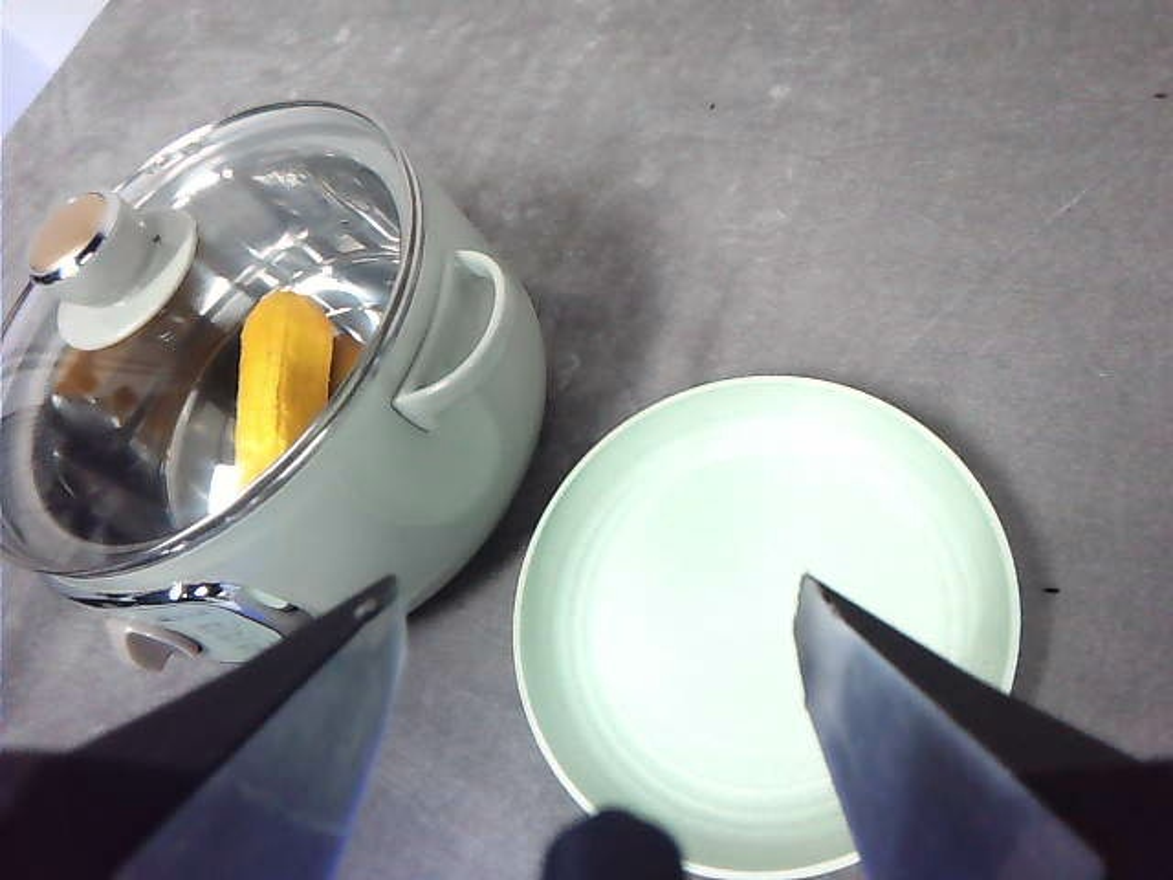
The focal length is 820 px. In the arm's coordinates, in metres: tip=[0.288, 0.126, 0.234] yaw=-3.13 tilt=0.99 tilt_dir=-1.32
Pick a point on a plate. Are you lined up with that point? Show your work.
Plate: pixel (673, 545)
Where the gripper would land, going straight down: (793, 812)
Error right in the image ~ -0.041 m
Error up in the image ~ 0.114 m
Image right, in the arm's axes = (cos(yaw), sin(yaw)) = (cos(-3.13), sin(-3.13)) = (-1.000, -0.012)
Image up, in the arm's axes = (-sin(yaw), cos(yaw)) = (0.012, -1.000)
Move = error right * image right + error up * image up = -0.041 * (-1.000, -0.012) + 0.114 * (0.012, -1.000) = (0.042, -0.114) m
New position = tip + move = (0.288, 0.126) + (0.042, -0.114) = (0.330, 0.012) m
Distance to move = sqrt(0.042**2 + (-0.114)**2) = 0.121 m
Lined up (within 0.02 m)? 0.121 >= 0.02, so no
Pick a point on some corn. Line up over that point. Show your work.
Corn: pixel (286, 340)
Where the gripper would land, going straight down: (793, 812)
Error right in the image ~ -0.213 m
Error up in the image ~ 0.214 m
Image right, in the arm's axes = (cos(yaw), sin(yaw)) = (cos(-3.13), sin(-3.13)) = (-1.000, -0.012)
Image up, in the arm's axes = (-sin(yaw), cos(yaw)) = (0.012, -1.000)
Move = error right * image right + error up * image up = -0.213 * (-1.000, -0.012) + 0.214 * (0.012, -1.000) = (0.216, -0.211) m
New position = tip + move = (0.288, 0.126) + (0.216, -0.211) = (0.504, -0.085) m
Distance to move = sqrt(0.216**2 + (-0.211)**2) = 0.302 m
Lined up to begin with (within 0.02 m)? 0.302 >= 0.02, so no
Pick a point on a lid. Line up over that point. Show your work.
Lid: pixel (283, 197)
Where the gripper would land, going straight down: (793, 812)
Error right in the image ~ -0.214 m
Error up in the image ~ 0.290 m
Image right, in the arm's axes = (cos(yaw), sin(yaw)) = (cos(-3.13), sin(-3.13)) = (-1.000, -0.012)
Image up, in the arm's axes = (-sin(yaw), cos(yaw)) = (0.012, -1.000)
Move = error right * image right + error up * image up = -0.214 * (-1.000, -0.012) + 0.290 * (0.012, -1.000) = (0.217, -0.287) m
New position = tip + move = (0.288, 0.126) + (0.217, -0.287) = (0.505, -0.161) m
Distance to move = sqrt(0.217**2 + (-0.287)**2) = 0.360 m
Lined up to begin with (within 0.02 m)? 0.360 >= 0.02, so no
